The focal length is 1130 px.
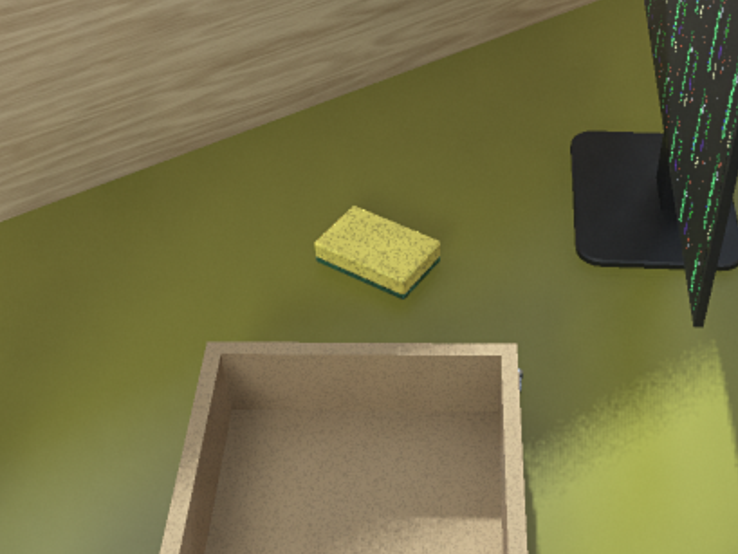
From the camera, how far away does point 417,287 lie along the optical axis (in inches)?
43.44

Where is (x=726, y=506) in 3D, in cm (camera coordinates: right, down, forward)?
(29.2, 18.7, 90.1)

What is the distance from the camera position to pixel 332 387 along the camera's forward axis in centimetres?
97.1

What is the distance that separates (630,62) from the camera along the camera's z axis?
1.38m

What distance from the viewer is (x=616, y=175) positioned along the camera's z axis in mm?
1201

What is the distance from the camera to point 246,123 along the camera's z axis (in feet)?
4.25

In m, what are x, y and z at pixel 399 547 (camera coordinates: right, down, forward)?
(0.025, 0.213, 0.888)

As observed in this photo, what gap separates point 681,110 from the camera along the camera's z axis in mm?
992

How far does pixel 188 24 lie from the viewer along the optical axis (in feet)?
3.87

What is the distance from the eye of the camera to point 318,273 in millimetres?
1125

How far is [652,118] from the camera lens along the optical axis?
129.1cm
